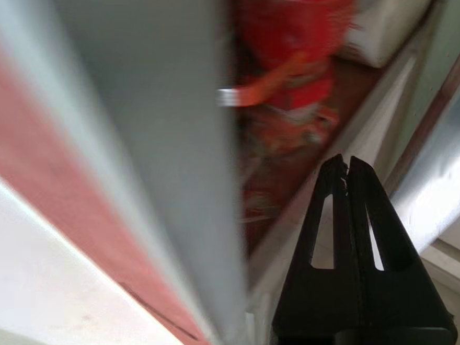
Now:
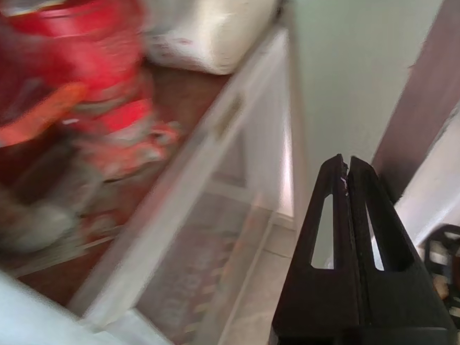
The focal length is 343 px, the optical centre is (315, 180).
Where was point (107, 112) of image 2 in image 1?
[298, 87]
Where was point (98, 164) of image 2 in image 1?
[265, 139]
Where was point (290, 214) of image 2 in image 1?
hidden
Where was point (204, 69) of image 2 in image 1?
[363, 60]
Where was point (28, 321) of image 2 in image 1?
[234, 293]
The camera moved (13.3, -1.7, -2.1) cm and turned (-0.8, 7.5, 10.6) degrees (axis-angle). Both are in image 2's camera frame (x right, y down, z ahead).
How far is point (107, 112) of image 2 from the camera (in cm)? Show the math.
Same point in image 1: (298, 87)
Lens distortion: small
With the camera's turn undone = (298, 87) rotated by (0.8, -7.5, -10.6) degrees = (235, 89)
Shift in x = 235 - 107 = 128 px
Pixels from centre = 235 - 315 = -80 px
Depth = (focal length * move right - pixels from centre * move ahead) / shift = (343 * 13.3 - (-80) * (-2.1)) / 128 = (4561.9 - 168) / 128 = 4393.9 / 128 = 34.3 cm
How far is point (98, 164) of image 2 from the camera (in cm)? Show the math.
Same point in image 1: (265, 139)
Lens distortion: small
With the camera's turn undone = (265, 139) rotated by (0.8, -7.5, -10.6) degrees = (211, 147)
Shift in x = 211 - 98 = 113 px
Pixels from centre = 211 - 315 = -104 px
Depth = (focal length * move right - pixels from centre * move ahead) / shift = (343 * 13.3 - (-104) * (-2.1)) / 113 = (4561.9 - 218.4) / 113 = 4343.5 / 113 = 38.4 cm
